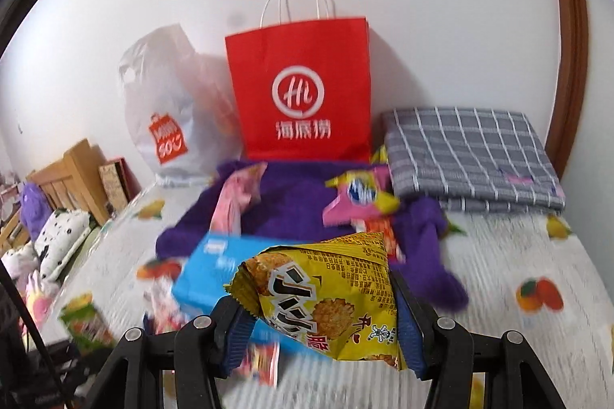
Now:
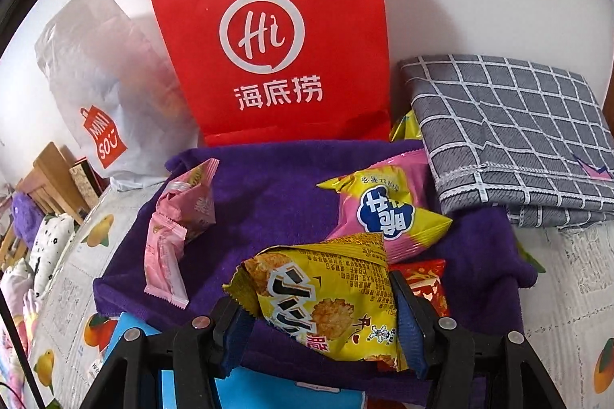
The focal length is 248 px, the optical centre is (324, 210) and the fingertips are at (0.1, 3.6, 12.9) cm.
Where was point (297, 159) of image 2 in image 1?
[311, 171]
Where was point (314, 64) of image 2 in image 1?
[327, 115]
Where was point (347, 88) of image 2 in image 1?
[345, 130]
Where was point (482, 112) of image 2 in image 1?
[429, 143]
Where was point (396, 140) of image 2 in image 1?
[374, 162]
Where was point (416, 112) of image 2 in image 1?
[386, 145]
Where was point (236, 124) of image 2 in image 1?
[273, 145]
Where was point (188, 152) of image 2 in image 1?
[234, 161]
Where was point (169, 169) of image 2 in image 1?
[220, 170]
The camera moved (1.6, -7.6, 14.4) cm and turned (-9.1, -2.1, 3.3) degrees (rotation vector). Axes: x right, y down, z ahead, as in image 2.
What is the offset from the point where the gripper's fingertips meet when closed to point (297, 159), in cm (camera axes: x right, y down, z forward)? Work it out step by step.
In image 1: (311, 171)
Lens distortion: small
Corrected for the turn = (311, 171) rotated by (9.1, 2.1, -3.3) degrees = (316, 130)
Shift in y = 130 − 159 = -29 px
Pixels from centre = 130 − 210 = -80 px
Depth = (focal length × move down − pixels from centre × move ahead) ÷ shift = (248 × (-7.6) − (-80) × 14.4) ÷ (-29) = (-1884.8 − (-1152)) ÷ (-29) = -732.8 ÷ (-29) = 25.3 cm
Right of the camera = (x − centre x) × depth ÷ focal length = (297 − 324) × 25.3 ÷ 248 = -2.8 cm
Down from the camera = (y − centre y) × depth ÷ focal length = (159 − 210) × 25.3 ÷ 248 = -5.2 cm
From the fingertips = (right, down, depth) − fingertips = (-2.8, -5.2, 25.3) − (0.1, 3.6, 12.9) = (-2.9, -8.8, 12.4) cm
Between the fingers? no
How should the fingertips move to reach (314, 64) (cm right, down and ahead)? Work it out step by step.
In image 1: (327, 115)
Lens distortion: significant, but it mostly cancels in the depth
Corrected for the turn = (327, 115) rotated by (9.1, 2.1, -3.3) degrees = (330, 66)
Shift in x = 330 − 314 = 16 px
Pixels from centre = 330 − 324 = 6 px
Depth = (focal length × move right − pixels from centre × move ahead) ÷ shift = (248 × 1.6 − 6 × 14.4) ÷ 16 = (396.8 − 86.4) ÷ 16 = 310.4 ÷ 16 = 19.4 cm
Right of the camera ≈ -0.9 cm
Down from the camera ≈ -13.0 cm
From the fingertips = (right, down, depth) − fingertips = (-0.9, -13.0, 19.4) − (0.1, 3.6, 12.9) = (-1.0, -16.6, 6.5) cm
Between the fingers? no
